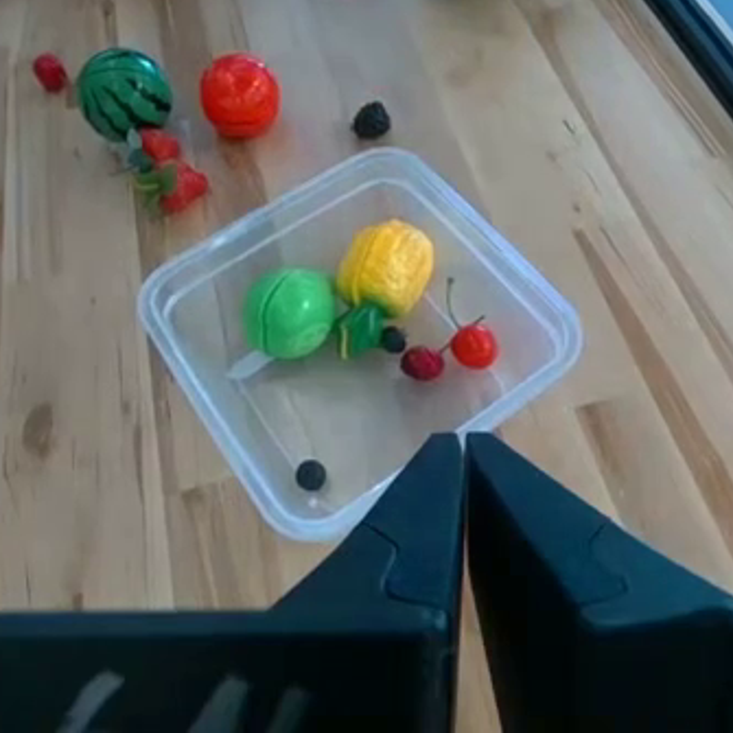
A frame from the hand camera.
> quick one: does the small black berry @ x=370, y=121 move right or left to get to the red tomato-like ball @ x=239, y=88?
left
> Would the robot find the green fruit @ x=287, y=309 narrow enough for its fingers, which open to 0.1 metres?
Yes.
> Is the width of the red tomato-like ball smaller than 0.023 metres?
No.
